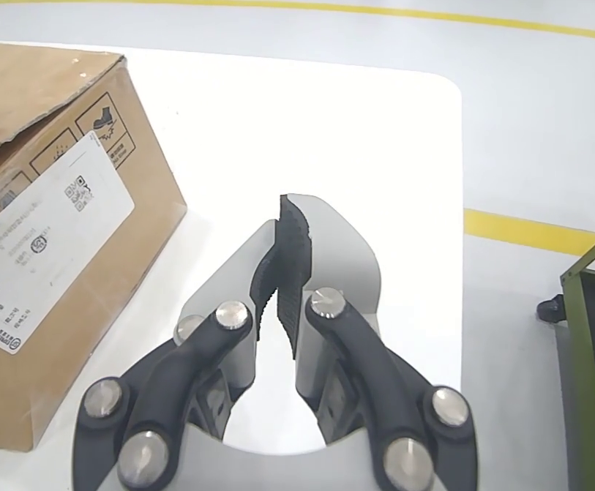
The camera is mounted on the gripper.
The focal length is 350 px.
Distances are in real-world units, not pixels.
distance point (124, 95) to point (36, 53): 8.0cm
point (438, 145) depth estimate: 39.9cm
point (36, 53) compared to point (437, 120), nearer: point (36, 53)
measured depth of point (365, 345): 8.0cm
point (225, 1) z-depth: 207.3cm
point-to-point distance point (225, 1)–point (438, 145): 228.1cm
